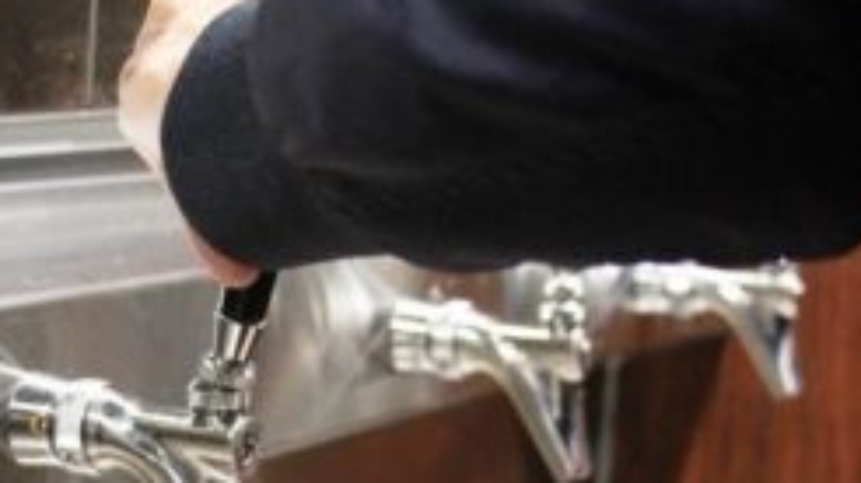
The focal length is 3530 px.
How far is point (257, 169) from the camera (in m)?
1.050
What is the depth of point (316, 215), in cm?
104.9
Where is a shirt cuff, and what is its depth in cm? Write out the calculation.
Position in the image: (239, 159)
Edges: (194, 47), (288, 264)
Apparent size = sqrt((288 - 194)**2 + (264 - 47)**2) = 236 px
Actual size ~ 7.1 cm
Depth = focal length * actual size / apparent size = 3530 * 7.1 / 236 = 106.2 cm
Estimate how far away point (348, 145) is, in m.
0.991
